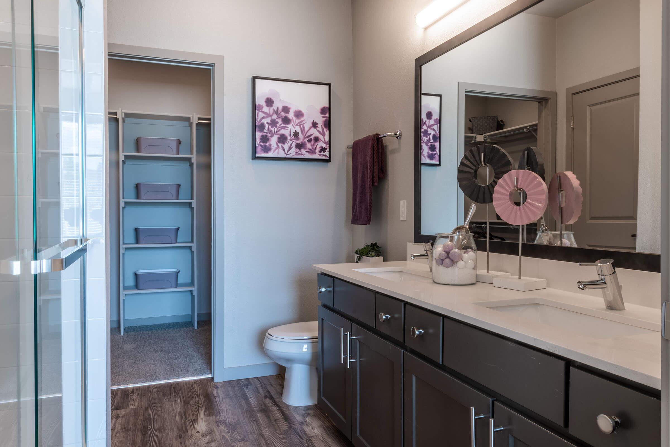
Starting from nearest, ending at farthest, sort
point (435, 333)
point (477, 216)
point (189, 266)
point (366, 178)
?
1. point (435, 333)
2. point (477, 216)
3. point (366, 178)
4. point (189, 266)

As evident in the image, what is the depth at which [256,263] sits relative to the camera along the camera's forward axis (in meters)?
2.93

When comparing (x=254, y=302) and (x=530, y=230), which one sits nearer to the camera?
(x=530, y=230)

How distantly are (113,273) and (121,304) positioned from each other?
0.36m

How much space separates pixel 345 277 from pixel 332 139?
4.84 ft

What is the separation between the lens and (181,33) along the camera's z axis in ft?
8.93

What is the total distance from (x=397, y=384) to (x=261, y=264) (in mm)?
1671

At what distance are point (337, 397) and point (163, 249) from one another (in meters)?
2.76

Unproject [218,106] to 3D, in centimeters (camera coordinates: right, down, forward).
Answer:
(-74, -75, 280)

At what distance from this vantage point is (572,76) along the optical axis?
1391mm

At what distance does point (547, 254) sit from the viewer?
150cm

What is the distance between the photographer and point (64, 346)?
142 centimetres

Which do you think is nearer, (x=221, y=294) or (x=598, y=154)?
(x=598, y=154)

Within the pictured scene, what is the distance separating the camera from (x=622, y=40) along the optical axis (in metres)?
1.23

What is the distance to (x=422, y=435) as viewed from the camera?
130cm

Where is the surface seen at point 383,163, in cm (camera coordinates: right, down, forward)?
(30, -36, 264)

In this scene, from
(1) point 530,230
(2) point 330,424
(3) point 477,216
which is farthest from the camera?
(2) point 330,424

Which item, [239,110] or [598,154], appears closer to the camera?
[598,154]

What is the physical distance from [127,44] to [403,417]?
2.55 meters

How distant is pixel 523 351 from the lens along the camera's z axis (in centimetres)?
93

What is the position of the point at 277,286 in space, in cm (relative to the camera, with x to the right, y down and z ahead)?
(-39, 43, 299)

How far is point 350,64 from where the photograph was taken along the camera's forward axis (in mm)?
3146

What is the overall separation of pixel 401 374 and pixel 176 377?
2.01m
